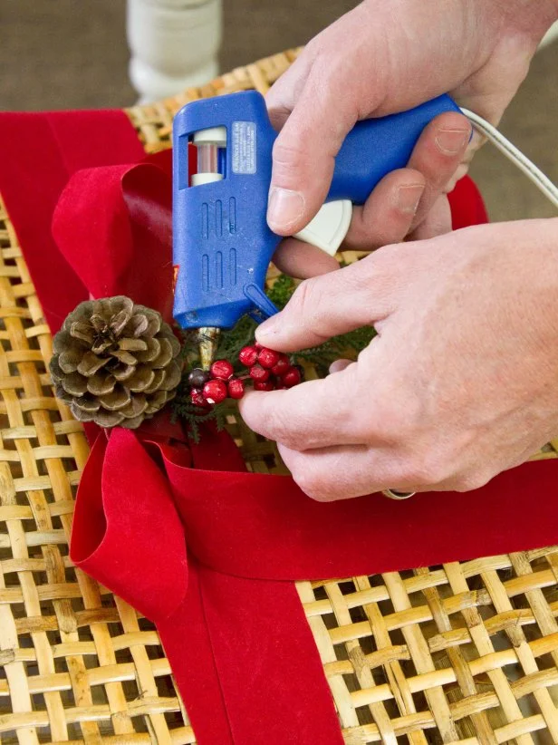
(1) Am I right that the pine cone is wider than 4in?
Solution: No
(2) Am I right that the white plastic part of glue gun at [328, 227] is wider than 1.5in?
Solution: No
(3) Am I right that the glue gun handle is wider than 0.5in?
Solution: Yes
